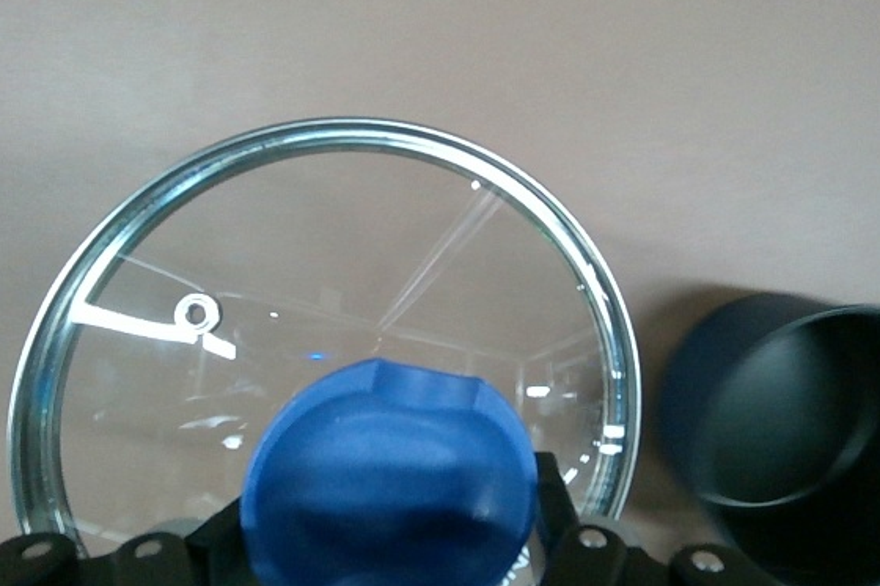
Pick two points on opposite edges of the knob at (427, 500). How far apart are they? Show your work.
Actual size ~ 6.0 cm
Endpoints: (244, 485), (534, 509)
Size in pixels = sqrt((534 - 244)**2 + (509 - 485)**2) = 291 px
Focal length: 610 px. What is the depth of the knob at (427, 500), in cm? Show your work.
Depth = focal length * actual size / size in pixels = 610 * 6.0 / 291 = 12.6 cm
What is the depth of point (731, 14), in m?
0.379
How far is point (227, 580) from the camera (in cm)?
9.6
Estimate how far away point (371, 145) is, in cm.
18.7
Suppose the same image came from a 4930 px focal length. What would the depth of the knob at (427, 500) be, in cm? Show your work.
Depth = focal length * actual size / size in pixels = 4930 * 6.0 / 291 = 101.6 cm
